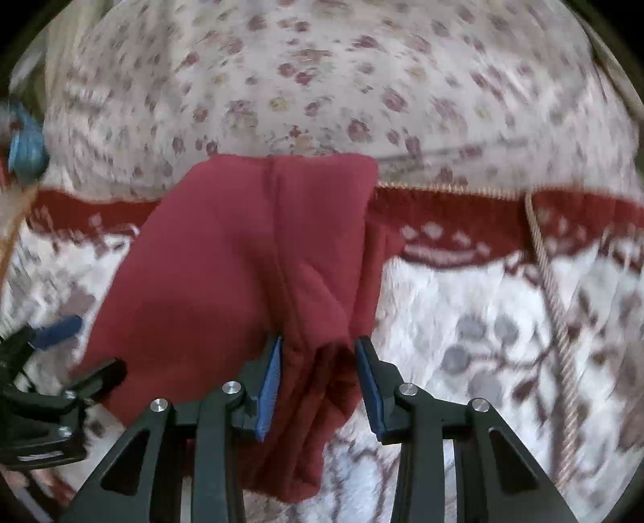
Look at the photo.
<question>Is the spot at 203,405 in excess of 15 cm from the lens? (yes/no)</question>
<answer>no</answer>
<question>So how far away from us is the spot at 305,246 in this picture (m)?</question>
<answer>I'd say 0.134 m.</answer>
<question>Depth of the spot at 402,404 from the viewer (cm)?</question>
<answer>7.0 cm.</answer>
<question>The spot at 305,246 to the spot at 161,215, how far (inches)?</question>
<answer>Approximately 4.9 in.</answer>
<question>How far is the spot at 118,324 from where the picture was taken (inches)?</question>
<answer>The camera is 4.8 in from the spot at 118,324.</answer>
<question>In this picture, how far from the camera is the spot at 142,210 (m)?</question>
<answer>Close to 0.319 m.</answer>
